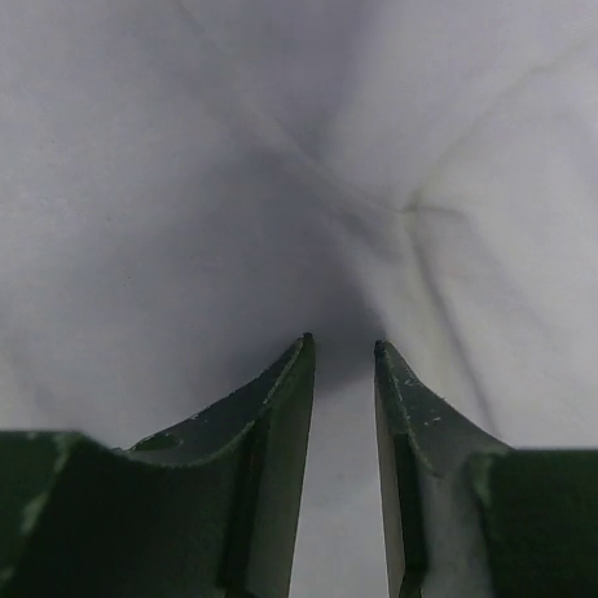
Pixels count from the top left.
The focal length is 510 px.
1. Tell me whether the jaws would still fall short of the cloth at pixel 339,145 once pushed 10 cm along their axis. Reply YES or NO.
NO
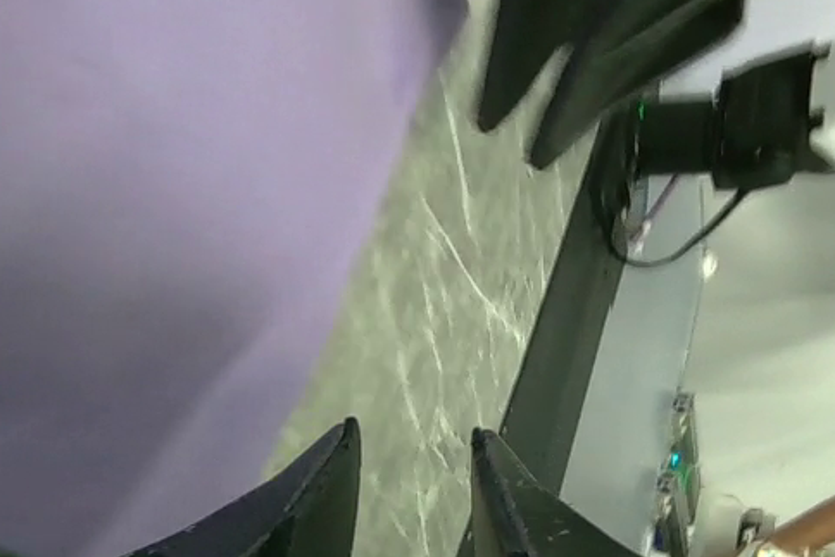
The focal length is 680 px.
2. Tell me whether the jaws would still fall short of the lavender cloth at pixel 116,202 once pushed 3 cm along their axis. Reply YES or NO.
YES
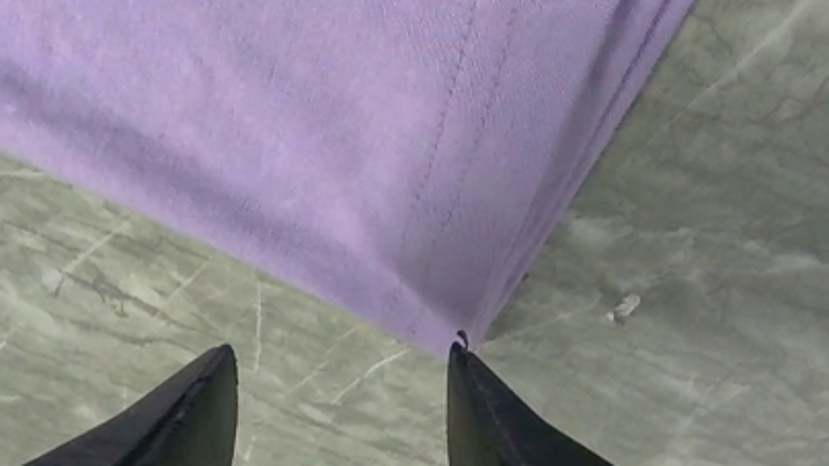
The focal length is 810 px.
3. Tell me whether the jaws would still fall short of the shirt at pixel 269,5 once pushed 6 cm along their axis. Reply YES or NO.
NO
